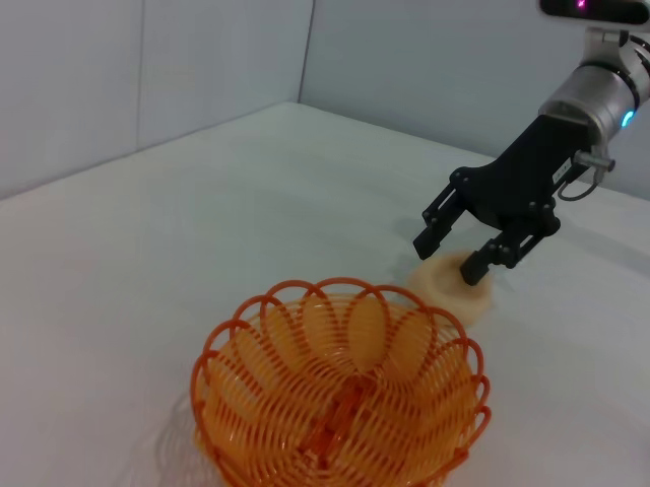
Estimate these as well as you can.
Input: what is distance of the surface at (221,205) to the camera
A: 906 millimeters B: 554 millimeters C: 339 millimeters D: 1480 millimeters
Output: B: 554 millimeters
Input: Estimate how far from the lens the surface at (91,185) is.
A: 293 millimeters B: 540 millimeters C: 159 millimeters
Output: B: 540 millimeters
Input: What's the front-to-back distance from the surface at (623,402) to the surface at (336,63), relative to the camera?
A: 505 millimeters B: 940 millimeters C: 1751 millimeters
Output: A: 505 millimeters
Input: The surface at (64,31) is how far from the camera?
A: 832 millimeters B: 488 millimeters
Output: B: 488 millimeters
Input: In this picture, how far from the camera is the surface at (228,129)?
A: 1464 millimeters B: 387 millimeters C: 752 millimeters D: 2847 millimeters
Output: C: 752 millimeters
